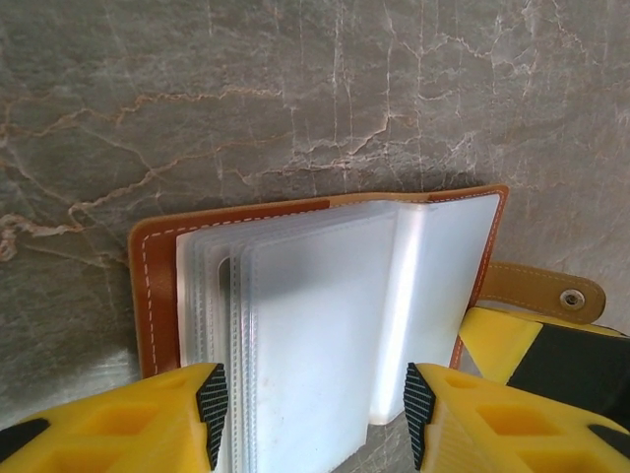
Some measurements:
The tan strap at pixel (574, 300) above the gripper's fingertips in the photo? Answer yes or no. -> Yes.
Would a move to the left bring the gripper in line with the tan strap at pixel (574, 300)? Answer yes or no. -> No.
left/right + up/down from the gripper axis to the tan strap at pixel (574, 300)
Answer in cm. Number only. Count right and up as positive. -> [11.4, -2.6]
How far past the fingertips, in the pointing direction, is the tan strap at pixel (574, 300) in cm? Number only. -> 7.3
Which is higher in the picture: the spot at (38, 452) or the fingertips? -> The fingertips.
